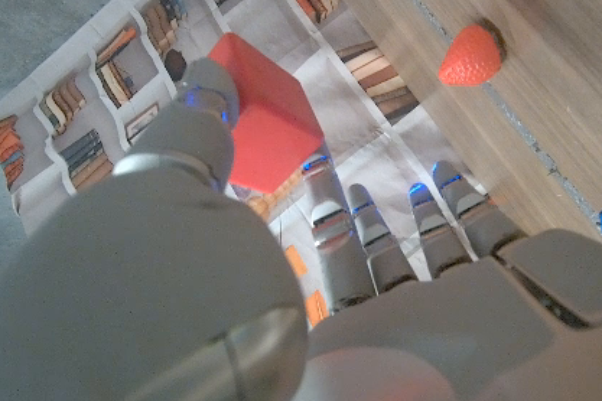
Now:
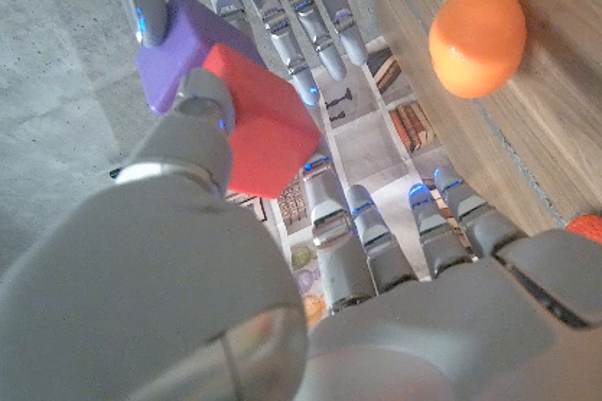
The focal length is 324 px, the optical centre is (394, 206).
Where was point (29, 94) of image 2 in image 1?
out of view
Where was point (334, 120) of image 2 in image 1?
[222, 4]
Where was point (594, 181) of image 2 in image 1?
out of view
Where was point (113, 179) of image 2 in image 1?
out of view
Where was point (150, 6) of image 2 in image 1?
out of view
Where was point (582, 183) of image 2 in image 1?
out of view
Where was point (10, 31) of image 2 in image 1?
out of view
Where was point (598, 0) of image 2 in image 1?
out of view
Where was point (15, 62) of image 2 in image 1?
out of view
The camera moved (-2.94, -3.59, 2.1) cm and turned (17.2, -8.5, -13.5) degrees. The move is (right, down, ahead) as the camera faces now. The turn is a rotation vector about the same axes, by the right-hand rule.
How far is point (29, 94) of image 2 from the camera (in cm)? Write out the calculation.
In image 1: out of view, so can't triangulate
Estimated depth ≈ 75.2 cm
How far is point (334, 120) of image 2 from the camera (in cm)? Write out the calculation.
In image 1: (222, 4)
Lens distortion: small, but non-square pixels can throw off triangulation
Estimated depth ≈ 83.8 cm
